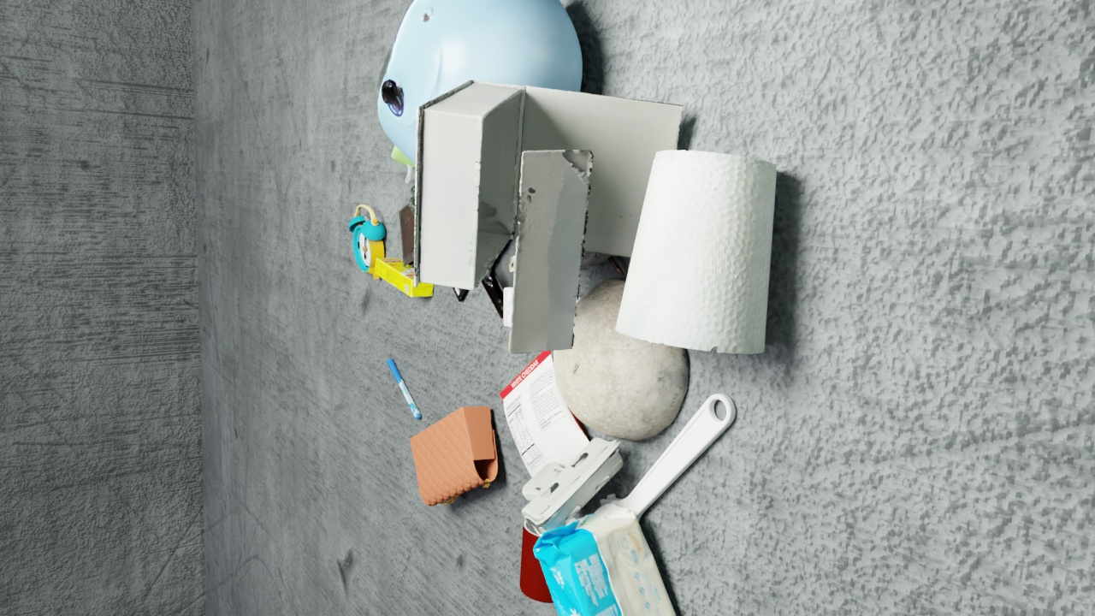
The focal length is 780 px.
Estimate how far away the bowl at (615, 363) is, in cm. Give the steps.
Endpoints: (576, 303), (677, 415)
Actual size ≈ 16.2 cm
Size in the image = sqrt((677 - 576)^2 + (415 - 303)^2) = 151 px
Distance from the camera = focal length * actual size / size in the image = 780 * 16.2 / 151 = 83.7 cm
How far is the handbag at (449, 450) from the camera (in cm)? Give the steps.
Endpoints: (449, 414), (464, 493)
Actual size ≈ 11.9 cm
Size in the image = sqrt((464 - 449)^2 + (493 - 414)^2) = 80 px
Distance from the camera = focal length * actual size / size in the image = 780 * 11.9 / 80 = 116.0 cm
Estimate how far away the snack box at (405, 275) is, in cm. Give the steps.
Endpoints: (373, 261), (433, 294)
Actual size ≈ 11.2 cm
Size in the image = sqrt((433 - 373)^2 + (294 - 261)^2) = 68 px
Distance from the camera = focal length * actual size / size in the image = 780 * 11.2 / 68 = 128.5 cm
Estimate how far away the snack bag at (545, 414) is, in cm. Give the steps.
Endpoints: (526, 366), (570, 463)
Actual size ≈ 13.4 cm
Size in the image = sqrt((570 - 526)^2 + (463 - 366)^2) = 107 px
Distance from the camera = focal length * actual size / size in the image = 780 * 13.4 / 107 = 97.7 cm
